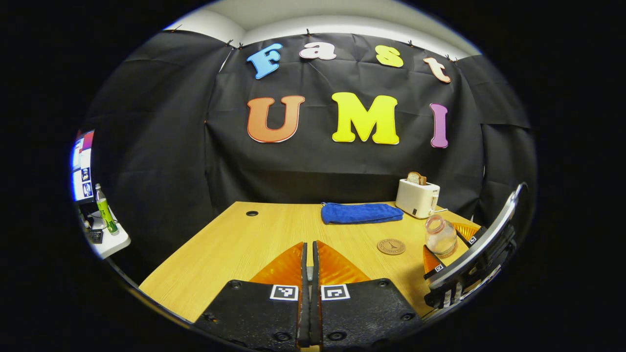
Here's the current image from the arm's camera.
[request] Where in the image can you see a coaster? Answer 'None' if you can't see it.
[reply] column 391, row 246
[request] How far from the camera would you say the wooden table at pixel column 254, row 244 is? A rough figure will do. Use a full sentence. Answer 'None' if you can't see it.
[reply] The scene depth at the wooden table at pixel column 254, row 244 is 16 inches.
[request] How much distance separates the camera from the surface at column 380, row 236? A rough figure will do. Use a full sentence.
[reply] The camera is separated from the surface at column 380, row 236 by 18 inches.
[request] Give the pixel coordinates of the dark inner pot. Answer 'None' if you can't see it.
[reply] None
[request] Locate a white toaster and estimate the distance from the camera (inches). Answer 'None' if you can't see it.
[reply] column 417, row 197, 22 inches
